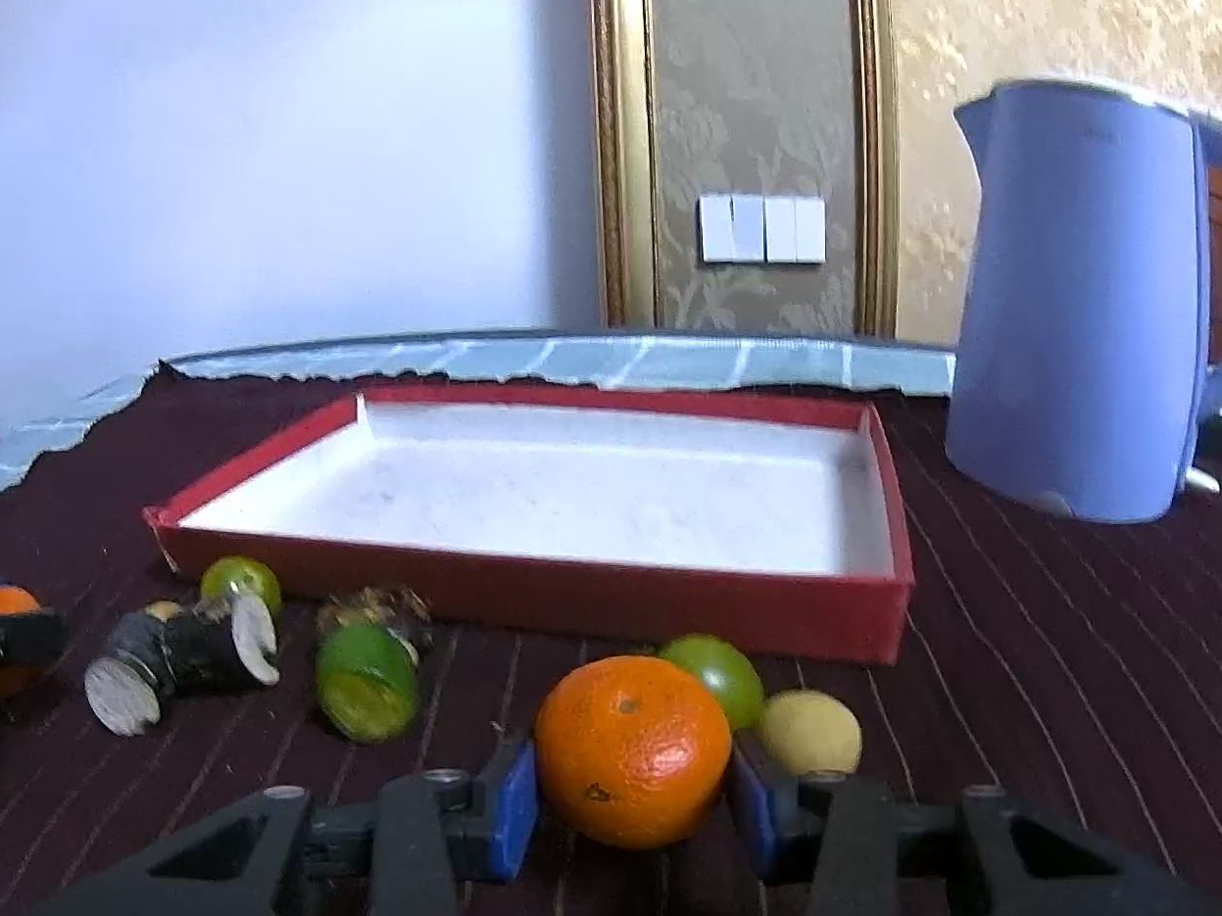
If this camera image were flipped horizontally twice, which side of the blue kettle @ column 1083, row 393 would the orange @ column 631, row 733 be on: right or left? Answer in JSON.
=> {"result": "left"}
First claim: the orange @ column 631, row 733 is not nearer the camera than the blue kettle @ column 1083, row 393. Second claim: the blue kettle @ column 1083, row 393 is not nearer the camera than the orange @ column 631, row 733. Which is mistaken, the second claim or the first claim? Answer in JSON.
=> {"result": "the first claim"}
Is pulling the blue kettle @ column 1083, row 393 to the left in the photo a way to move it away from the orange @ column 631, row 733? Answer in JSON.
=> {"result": "no"}
